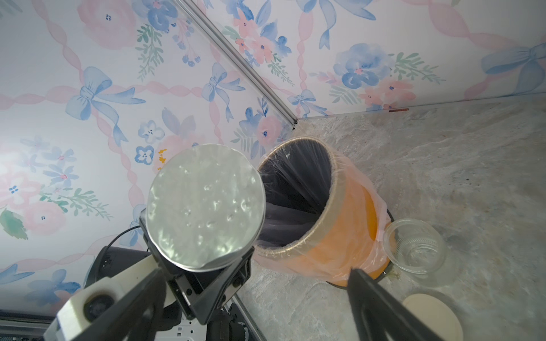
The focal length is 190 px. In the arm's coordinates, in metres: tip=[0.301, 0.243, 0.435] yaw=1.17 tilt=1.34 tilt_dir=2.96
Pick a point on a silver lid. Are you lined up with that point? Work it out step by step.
Silver lid: at (205, 206)
Going straight down, the gripper lands: below the picture
Offset right in the picture ~ -0.032 m
Offset up in the picture ~ 0.044 m
Picture right, in the arm's axes = (cos(yaw), sin(yaw)) = (cos(1.17), sin(1.17)) = (0.390, 0.921)
Picture up, in the arm's axes = (-sin(yaw), cos(yaw)) = (-0.921, 0.390)
Move = offset right * picture right + offset up * picture up = -0.032 * (0.390, 0.921) + 0.044 * (-0.921, 0.390) = (-0.053, -0.012) m
Goal = tip + move = (0.301, 0.243) + (-0.053, -0.012) = (0.248, 0.231) m
Distance to move = sqrt((-0.053)**2 + (-0.012)**2) = 0.054 m
Lined up (within 0.02 m)? 0.054 >= 0.02, so no
